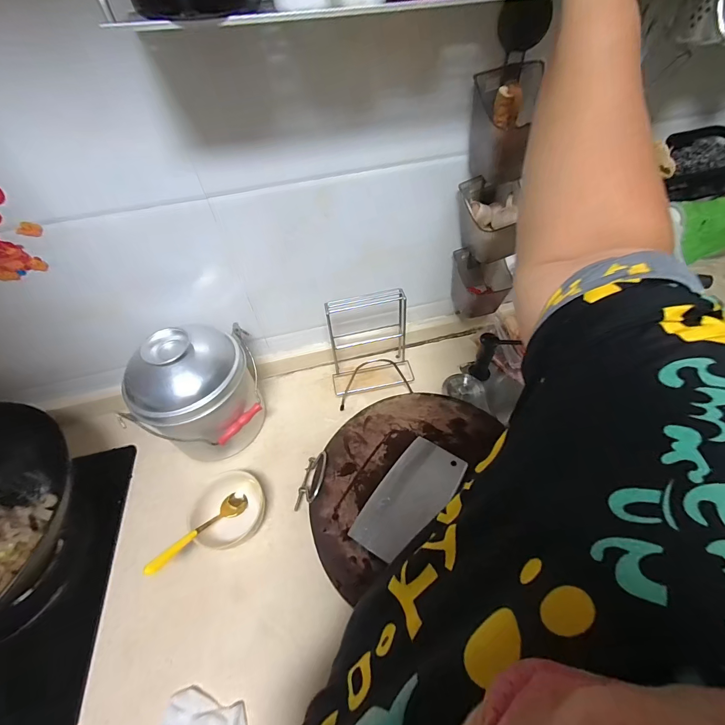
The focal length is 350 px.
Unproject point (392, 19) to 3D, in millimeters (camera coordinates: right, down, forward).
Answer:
(35, -407, 403)

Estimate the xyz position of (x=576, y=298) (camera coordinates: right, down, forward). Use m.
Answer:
(0.140, -0.042, 0.226)

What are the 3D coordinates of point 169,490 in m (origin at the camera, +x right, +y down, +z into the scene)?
(-0.355, 0.234, 0.671)

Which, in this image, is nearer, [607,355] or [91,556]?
[607,355]

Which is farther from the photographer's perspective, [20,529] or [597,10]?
[20,529]

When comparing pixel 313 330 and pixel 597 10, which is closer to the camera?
pixel 597 10

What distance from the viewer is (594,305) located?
0.216m

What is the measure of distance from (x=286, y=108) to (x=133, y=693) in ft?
2.681

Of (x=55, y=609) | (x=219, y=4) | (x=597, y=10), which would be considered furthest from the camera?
(x=55, y=609)

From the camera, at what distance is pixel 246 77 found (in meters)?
0.428

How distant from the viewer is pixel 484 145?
20.49 inches

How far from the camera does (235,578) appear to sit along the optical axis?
0.574 m

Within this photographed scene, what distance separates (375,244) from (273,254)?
0.194 metres

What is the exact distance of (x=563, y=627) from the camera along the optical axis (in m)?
0.144

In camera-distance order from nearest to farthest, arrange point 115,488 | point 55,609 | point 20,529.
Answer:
point 55,609 → point 20,529 → point 115,488

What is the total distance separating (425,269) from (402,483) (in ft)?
1.398

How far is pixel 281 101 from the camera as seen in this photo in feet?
1.514

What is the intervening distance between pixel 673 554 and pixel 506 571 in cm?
7.6

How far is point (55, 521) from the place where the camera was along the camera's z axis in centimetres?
50.7

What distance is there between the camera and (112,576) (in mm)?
592

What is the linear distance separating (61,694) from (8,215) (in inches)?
25.21

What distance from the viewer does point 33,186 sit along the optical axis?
0.475 meters

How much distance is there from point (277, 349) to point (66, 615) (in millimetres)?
518
